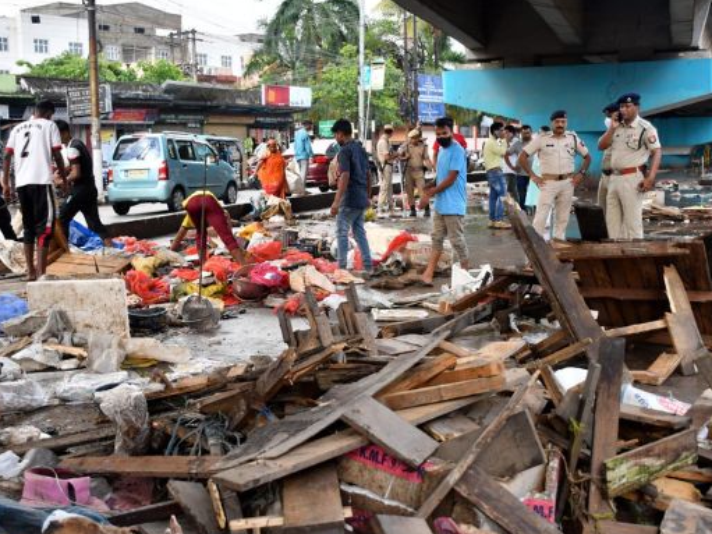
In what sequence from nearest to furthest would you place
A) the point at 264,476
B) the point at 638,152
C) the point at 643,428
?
the point at 264,476
the point at 643,428
the point at 638,152

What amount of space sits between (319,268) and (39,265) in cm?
320

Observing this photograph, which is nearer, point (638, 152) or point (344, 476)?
point (344, 476)

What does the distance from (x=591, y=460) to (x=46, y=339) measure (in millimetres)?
4543

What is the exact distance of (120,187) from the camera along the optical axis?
19.7m

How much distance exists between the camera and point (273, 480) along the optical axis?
348 centimetres

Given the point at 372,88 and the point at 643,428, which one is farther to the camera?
the point at 372,88

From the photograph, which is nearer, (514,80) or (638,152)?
(638,152)

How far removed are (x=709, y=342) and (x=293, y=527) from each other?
168 inches

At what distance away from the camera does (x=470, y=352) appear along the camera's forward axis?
16.8ft

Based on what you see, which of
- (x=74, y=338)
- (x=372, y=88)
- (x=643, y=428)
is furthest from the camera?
(x=372, y=88)

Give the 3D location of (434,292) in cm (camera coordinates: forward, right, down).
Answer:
(908, 88, 28)

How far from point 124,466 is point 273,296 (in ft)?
16.7

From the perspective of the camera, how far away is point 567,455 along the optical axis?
3.87 meters

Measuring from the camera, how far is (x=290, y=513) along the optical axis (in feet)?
11.0

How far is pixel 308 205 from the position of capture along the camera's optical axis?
21.2 metres

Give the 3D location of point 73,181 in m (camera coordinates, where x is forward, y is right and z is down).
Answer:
(9.98, -3.49, -1.05)

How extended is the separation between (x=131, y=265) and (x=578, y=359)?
5983 mm

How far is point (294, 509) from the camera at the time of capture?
133 inches

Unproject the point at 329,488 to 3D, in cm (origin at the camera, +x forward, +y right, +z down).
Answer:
(350, -12, 96)

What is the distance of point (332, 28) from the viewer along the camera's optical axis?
50.9m

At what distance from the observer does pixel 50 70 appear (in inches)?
1732

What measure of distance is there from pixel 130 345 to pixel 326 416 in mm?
2933
